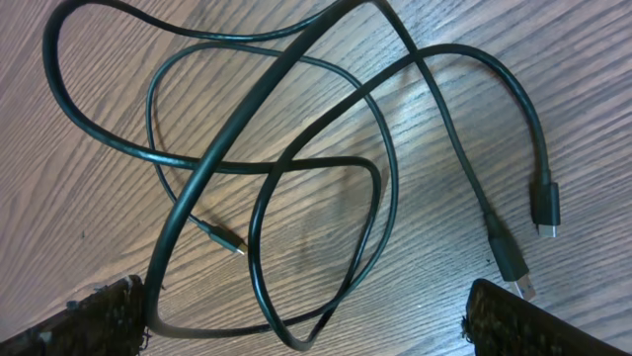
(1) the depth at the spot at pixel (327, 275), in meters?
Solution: ~0.227 metres.
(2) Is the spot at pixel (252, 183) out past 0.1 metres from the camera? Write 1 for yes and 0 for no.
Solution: 1
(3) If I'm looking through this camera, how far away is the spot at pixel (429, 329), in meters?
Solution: ~0.208 metres.
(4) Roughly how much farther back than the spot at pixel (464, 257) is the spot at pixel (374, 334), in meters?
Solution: ~0.030 metres.
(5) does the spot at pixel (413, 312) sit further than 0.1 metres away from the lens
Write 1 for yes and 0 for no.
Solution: 1
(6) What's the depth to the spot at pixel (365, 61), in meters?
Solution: ~0.192 metres.
